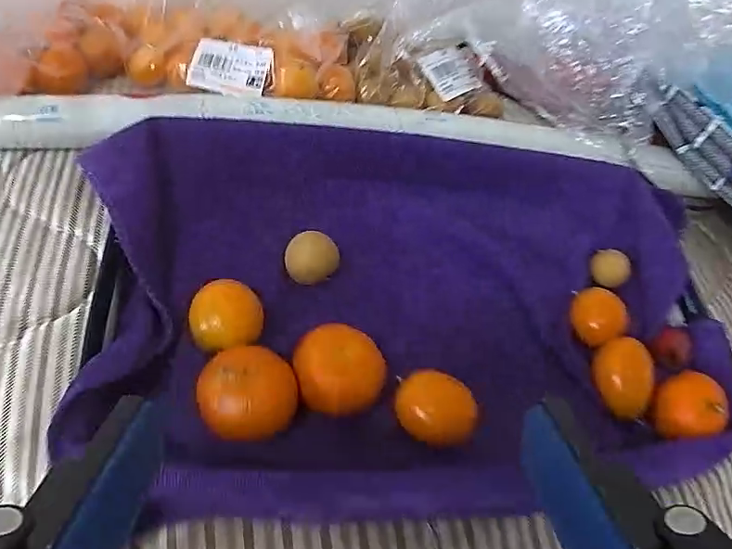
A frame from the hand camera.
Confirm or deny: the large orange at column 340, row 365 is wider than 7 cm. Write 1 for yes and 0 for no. 0
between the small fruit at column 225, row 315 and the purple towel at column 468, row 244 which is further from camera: The purple towel.
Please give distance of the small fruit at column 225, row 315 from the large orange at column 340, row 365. 5.3 cm.
